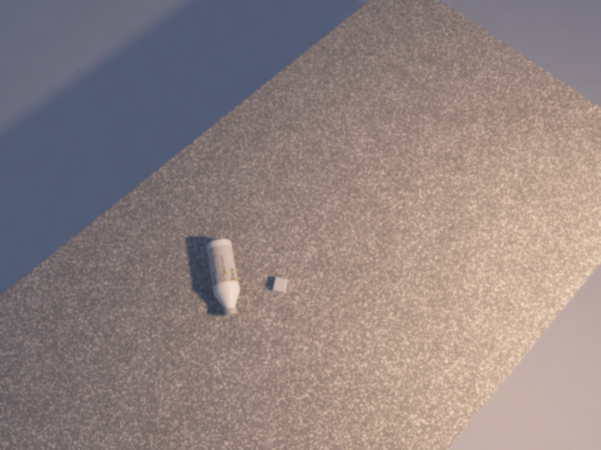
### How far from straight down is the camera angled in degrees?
~21 deg.

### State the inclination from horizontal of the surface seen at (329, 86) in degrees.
~0 deg.

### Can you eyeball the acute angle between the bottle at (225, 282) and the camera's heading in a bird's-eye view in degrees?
~10 deg.

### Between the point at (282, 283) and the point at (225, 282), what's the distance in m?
~0.14 m.

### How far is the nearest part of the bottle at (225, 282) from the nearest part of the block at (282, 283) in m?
~0.08 m.

